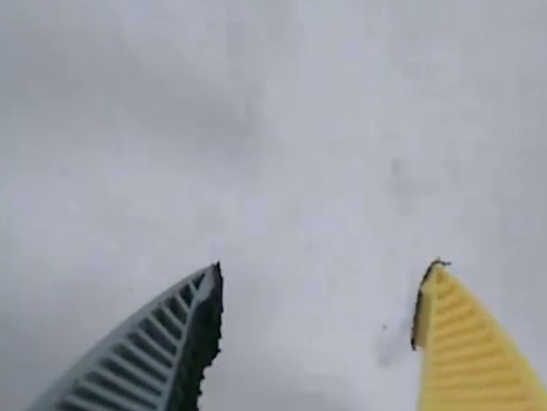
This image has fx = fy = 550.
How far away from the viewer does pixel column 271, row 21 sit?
approximately 171 millimetres
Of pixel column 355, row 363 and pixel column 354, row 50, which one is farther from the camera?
pixel column 355, row 363
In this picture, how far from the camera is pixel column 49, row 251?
approximately 197 millimetres
